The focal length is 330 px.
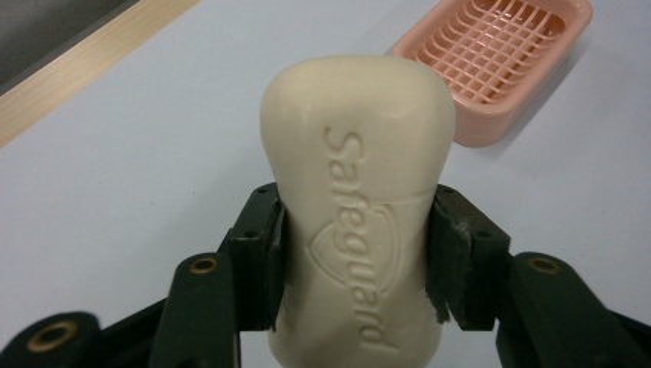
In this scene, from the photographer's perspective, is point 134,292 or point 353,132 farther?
point 134,292

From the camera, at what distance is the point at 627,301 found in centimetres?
17.0

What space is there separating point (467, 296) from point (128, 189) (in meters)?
0.236

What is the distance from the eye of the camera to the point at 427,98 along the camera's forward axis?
75 mm

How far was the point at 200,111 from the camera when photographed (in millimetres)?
259

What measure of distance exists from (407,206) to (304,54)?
0.741 feet

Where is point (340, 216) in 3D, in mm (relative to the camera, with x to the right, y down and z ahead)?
(3, 8, 81)

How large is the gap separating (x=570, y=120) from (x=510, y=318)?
209 mm

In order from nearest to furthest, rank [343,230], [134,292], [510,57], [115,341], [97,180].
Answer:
[115,341]
[343,230]
[134,292]
[510,57]
[97,180]

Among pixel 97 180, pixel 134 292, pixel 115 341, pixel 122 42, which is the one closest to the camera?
pixel 115 341

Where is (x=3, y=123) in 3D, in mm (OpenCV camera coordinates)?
(-270, -51, 278)

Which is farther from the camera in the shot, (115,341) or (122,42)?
(122,42)

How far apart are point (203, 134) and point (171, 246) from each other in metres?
0.086

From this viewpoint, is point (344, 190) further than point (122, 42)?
No

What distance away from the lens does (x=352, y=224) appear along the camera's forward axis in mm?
81

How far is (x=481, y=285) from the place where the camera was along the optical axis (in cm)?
7.2

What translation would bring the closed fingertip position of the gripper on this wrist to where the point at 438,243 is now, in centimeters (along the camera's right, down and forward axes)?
(1.9, 0.8, -2.8)

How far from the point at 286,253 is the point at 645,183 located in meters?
0.227

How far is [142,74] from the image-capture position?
28.5 centimetres

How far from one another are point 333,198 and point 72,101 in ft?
0.994

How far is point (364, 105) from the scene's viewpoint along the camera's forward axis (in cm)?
7.4

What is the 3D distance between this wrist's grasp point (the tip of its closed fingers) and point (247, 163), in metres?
0.137

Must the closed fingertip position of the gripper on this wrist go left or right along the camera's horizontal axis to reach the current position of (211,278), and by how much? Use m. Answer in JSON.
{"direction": "left", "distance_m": 0.032}

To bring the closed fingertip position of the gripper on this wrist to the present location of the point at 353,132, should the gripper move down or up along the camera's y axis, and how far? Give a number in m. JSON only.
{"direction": "up", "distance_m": 0.019}

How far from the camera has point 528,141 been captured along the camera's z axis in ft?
0.708

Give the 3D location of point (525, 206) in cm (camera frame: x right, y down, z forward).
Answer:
(11.9, 1.3, 19.8)

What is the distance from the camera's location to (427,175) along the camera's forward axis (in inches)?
3.20
